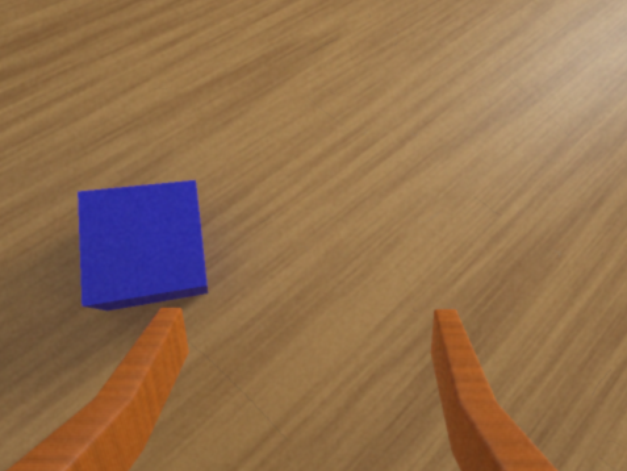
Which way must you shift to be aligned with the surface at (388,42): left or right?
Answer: right
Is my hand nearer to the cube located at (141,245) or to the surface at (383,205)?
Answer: the cube located at (141,245)
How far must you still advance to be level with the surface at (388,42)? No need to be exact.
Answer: 11 centimetres
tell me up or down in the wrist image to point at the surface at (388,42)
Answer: up
